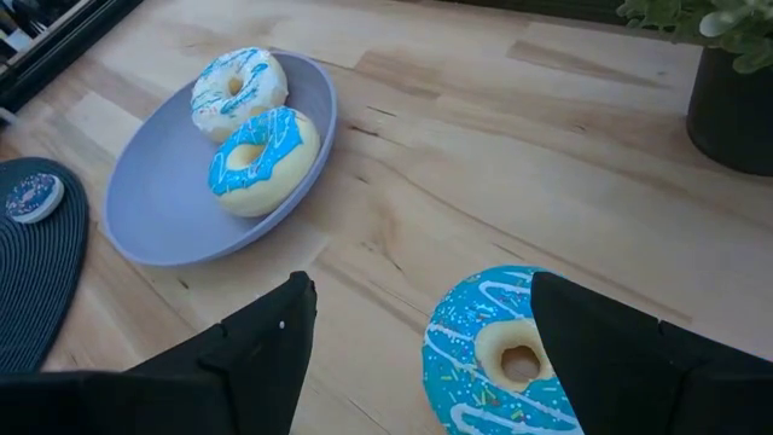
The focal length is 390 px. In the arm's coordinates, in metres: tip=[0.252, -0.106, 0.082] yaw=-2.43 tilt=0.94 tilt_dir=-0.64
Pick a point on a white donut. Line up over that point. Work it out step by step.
White donut: pixel (242, 82)
Spot straight below the gripper: (458, 345)
Offset right in the picture ≈ -0.148 m
Offset up in the picture ≈ 0.210 m
Picture right, in the arm's axes = (cos(yaw), sin(yaw)) = (cos(-2.43), sin(-2.43)) = (-0.757, -0.653)
Picture up, in the arm's axes = (-sin(yaw), cos(yaw)) = (0.653, -0.757)
Move = offset right × picture right + offset up × picture up = -0.148 × (-0.757, -0.653) + 0.210 × (0.653, -0.757) = (0.249, -0.062) m
Goal = tip + move = (0.252, -0.106) + (0.249, -0.062) = (0.501, -0.168) m
Distance to move = √(0.249² + (-0.062)²) = 0.257 m
Lined up already (within 0.02 m)? 0.257 ≥ 0.02, so no
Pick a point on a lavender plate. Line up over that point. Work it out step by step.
Lavender plate: pixel (144, 212)
Spot straight below the gripper: (458, 345)
Offset right in the picture ≈ -0.231 m
Offset up in the picture ≈ 0.120 m
Picture right, in the arm's axes = (cos(yaw), sin(yaw)) = (cos(-2.43), sin(-2.43)) = (-0.757, -0.653)
Picture up, in the arm's axes = (-sin(yaw), cos(yaw)) = (0.653, -0.757)
Move = offset right × picture right + offset up × picture up = -0.231 × (-0.757, -0.653) + 0.120 × (0.653, -0.757) = (0.253, 0.060) m
Goal = tip + move = (0.252, -0.106) + (0.253, 0.060) = (0.505, -0.046) m
Distance to move = √(0.253² + 0.060²) = 0.260 m
Lined up already (within 0.02 m)? 0.260 ≥ 0.02, so no
